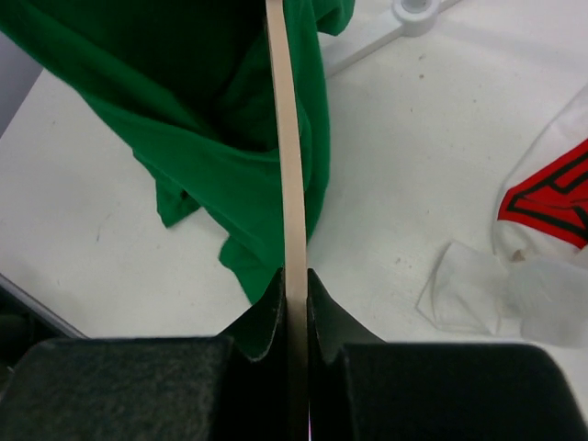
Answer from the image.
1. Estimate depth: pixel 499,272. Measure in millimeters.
about 362 mm
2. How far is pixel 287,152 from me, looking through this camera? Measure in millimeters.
about 121 mm
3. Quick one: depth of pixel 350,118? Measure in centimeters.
about 45.9 cm
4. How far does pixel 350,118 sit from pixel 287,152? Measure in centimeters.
about 36.2 cm
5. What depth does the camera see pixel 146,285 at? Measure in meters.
about 0.470 m
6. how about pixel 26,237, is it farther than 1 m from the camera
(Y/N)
N
